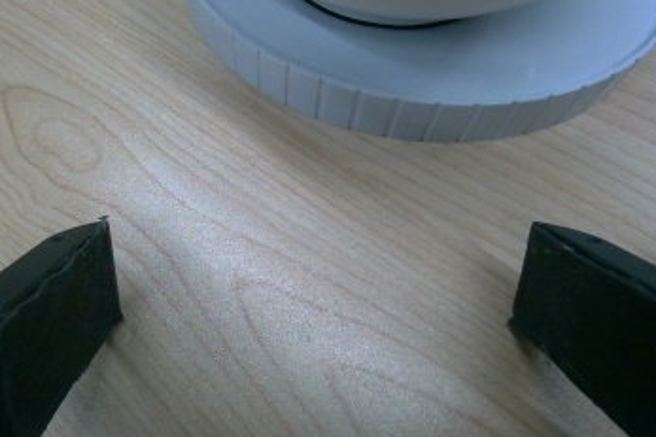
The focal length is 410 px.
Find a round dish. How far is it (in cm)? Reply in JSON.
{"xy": [447, 87], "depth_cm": 10.8}
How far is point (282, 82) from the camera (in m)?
0.116
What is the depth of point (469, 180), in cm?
11.1
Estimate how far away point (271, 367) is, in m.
0.090
